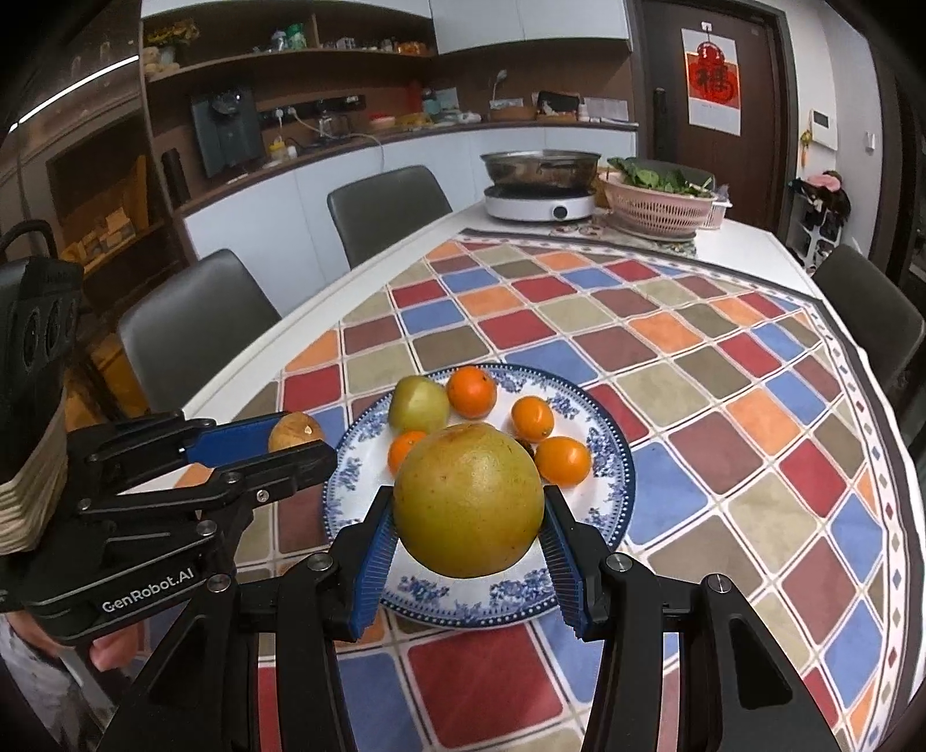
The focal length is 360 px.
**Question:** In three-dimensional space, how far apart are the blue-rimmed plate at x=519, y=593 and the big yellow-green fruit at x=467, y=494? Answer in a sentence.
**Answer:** That's roughly 11.5cm.

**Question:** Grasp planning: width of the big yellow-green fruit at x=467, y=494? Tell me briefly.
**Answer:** Somewhere near 4.6cm.

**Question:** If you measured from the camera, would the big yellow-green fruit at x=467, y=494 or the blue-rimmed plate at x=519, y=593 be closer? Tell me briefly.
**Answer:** the big yellow-green fruit

